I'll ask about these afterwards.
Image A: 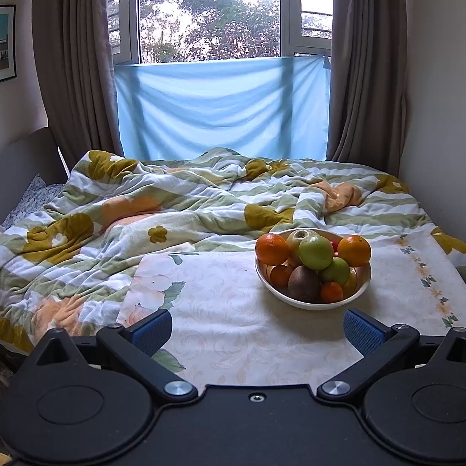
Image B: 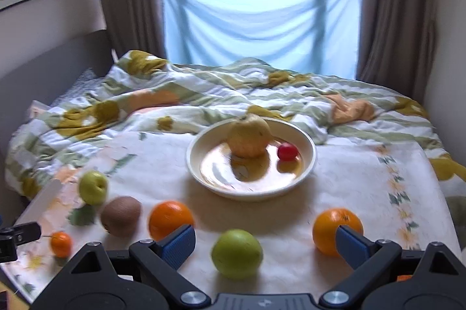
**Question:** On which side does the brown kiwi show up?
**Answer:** Left.

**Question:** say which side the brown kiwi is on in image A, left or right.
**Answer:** Right.

